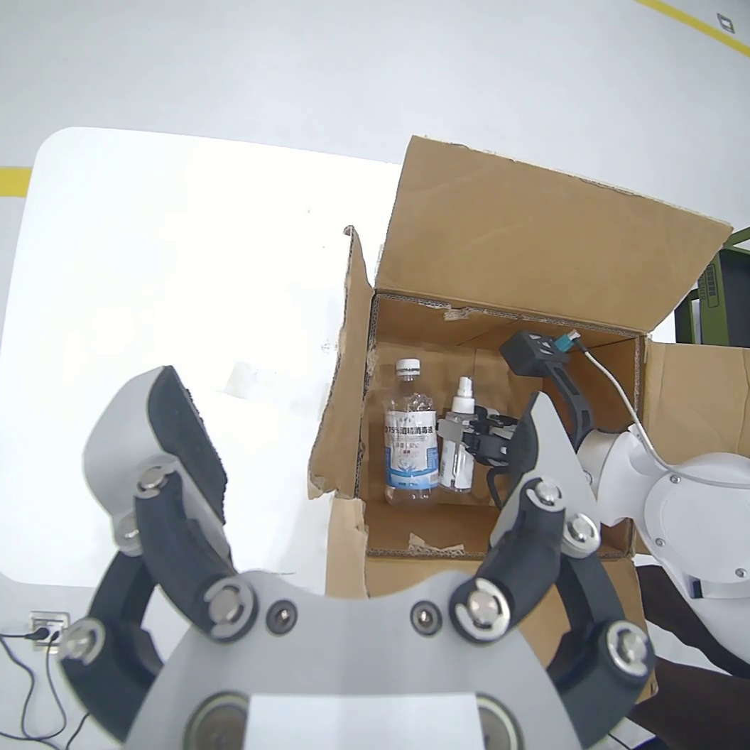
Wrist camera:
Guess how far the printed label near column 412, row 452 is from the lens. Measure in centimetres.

The depth of the printed label near column 412, row 452 is 38.5 centimetres.

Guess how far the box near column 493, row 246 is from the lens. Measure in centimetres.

The depth of the box near column 493, row 246 is 27.9 centimetres.

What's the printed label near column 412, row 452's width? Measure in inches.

A grasp on the printed label near column 412, row 452 requires a jaw opening of about 2.3 inches.

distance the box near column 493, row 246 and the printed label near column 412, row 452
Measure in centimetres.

Taking depth into account, the box near column 493, row 246 and the printed label near column 412, row 452 are 22.7 centimetres apart.

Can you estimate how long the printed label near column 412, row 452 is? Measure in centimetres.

The overall length of the printed label near column 412, row 452 works out to 8.8 centimetres.

